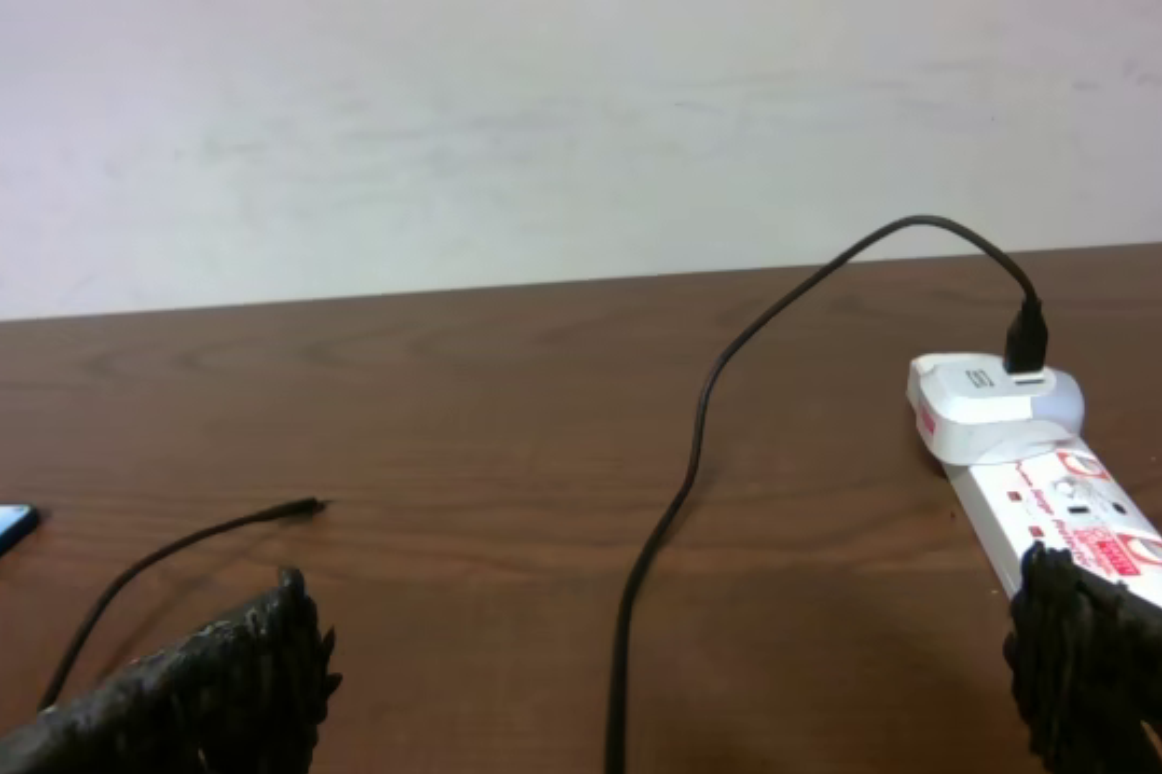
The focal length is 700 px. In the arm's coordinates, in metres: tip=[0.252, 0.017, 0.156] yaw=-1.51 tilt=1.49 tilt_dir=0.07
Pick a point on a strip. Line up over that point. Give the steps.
Strip: pixel (1057, 501)
Where the gripper would land: below the image
Offset right in the image ~ 0.163 m
Offset up in the image ~ 0.173 m
Image right, in the arm's axes = (cos(yaw), sin(yaw)) = (cos(-1.51), sin(-1.51)) = (0.061, -0.998)
Image up, in the arm's axes = (-sin(yaw), cos(yaw)) = (0.998, 0.061)
Move = offset right * image right + offset up * image up = 0.163 * (0.061, -0.998) + 0.173 * (0.998, 0.061) = (0.183, -0.152) m
Goal = tip + move = (0.252, 0.017) + (0.183, -0.152) = (0.435, -0.135) m
Distance to move = sqrt(0.183**2 + (-0.152)**2) = 0.238 m
Lined up already (within 0.02 m)? 0.238 >= 0.02, so no
